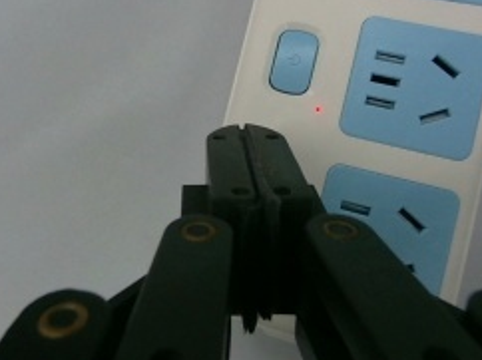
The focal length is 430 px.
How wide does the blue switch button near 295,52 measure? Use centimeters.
Just about 1.1 centimeters.
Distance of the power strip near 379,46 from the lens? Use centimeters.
Close to 11.9 centimeters.
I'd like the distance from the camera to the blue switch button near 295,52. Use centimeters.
About 12.4 centimeters.
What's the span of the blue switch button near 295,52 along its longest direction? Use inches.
Around 0.7 inches, longest side.
